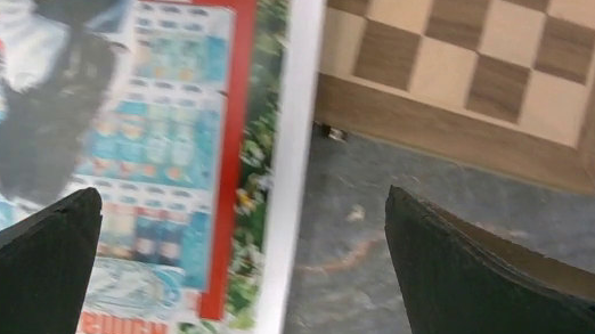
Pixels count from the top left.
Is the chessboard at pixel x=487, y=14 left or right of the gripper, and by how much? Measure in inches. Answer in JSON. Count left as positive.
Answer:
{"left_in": -5.0}
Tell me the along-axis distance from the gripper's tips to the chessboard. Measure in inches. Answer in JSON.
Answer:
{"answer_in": 5.1}
